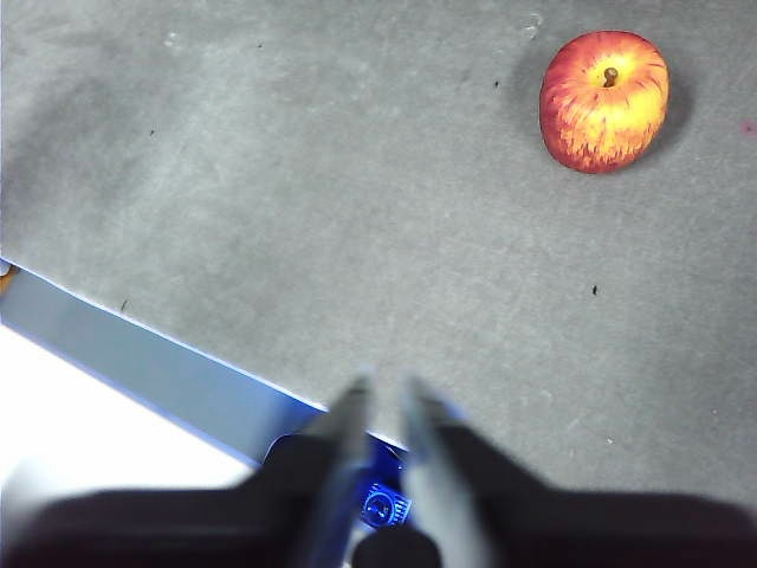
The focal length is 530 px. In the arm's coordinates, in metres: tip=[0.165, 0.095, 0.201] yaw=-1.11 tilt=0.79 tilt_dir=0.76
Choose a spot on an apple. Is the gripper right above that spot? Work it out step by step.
Apple: pixel (603, 99)
Where the gripper would land: (480, 448)
Offset right in the picture ≈ 0.083 m
Offset up in the picture ≈ 0.170 m
Picture right, in the arm's axes = (cos(yaw), sin(yaw)) = (cos(-1.11), sin(-1.11)) = (0.445, -0.896)
Picture up, in the arm's axes = (-sin(yaw), cos(yaw)) = (0.896, 0.445)
Move = offset right × picture right + offset up × picture up = 0.083 × (0.445, -0.896) + 0.170 × (0.896, 0.445) = (0.189, 0.001) m
New position = tip + move = (0.165, 0.095) + (0.189, 0.001) = (0.354, 0.096) m
Distance to move = √(0.189² + 0.001²) = 0.189 m
Lined up (within 0.02 m)? 0.189 ≥ 0.02, so no
